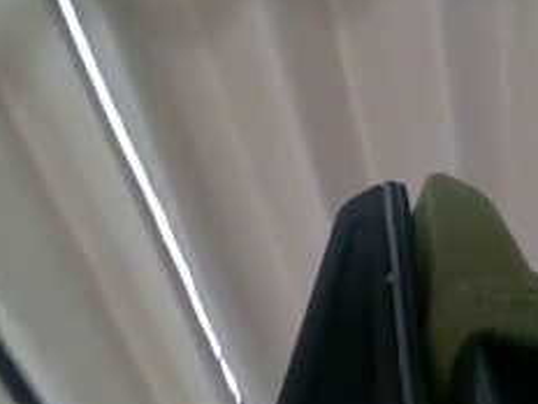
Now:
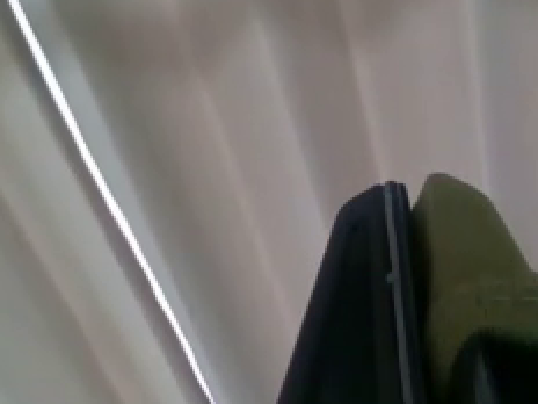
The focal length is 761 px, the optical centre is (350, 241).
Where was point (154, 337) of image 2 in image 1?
[161, 279]
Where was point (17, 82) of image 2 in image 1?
[56, 43]
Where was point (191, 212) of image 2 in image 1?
[195, 164]
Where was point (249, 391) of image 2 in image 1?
[248, 333]
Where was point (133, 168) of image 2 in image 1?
[147, 121]
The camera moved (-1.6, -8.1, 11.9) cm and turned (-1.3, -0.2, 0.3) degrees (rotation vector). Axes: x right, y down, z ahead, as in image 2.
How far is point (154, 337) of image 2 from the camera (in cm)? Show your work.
In image 1: (161, 279)
Lens distortion: small
Corrected for the turn = (161, 279) rotated by (1.3, 0.2, -0.3) degrees = (164, 263)
Disparity in y = 263 - 337 = -74 px
Pixels from centre = 263 - 241 = 22 px
Depth = (focal length * move down - pixels from centre * move ahead) / disparity = (761 * (-8.1) - 22 * 11.9) / (-74) = (-6164.1 - 261.8) / (-74) = -6425.9 / (-74) = 86.8 cm
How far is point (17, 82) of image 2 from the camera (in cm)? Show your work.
In image 1: (56, 43)
Lens distortion: small
Corrected for the turn = (56, 43) rotated by (1.3, 0.2, -0.3) degrees = (56, 26)
Disparity in y = 26 - 82 = -56 px
Pixels from centre = 26 - 241 = -215 px
Depth = (focal length * move down - pixels from centre * move ahead) / disparity = (761 * (-8.1) - (-215) * 11.9) / (-56) = (-6164.1 - (-2558.5)) / (-56) = -3605.6 / (-56) = 64.4 cm
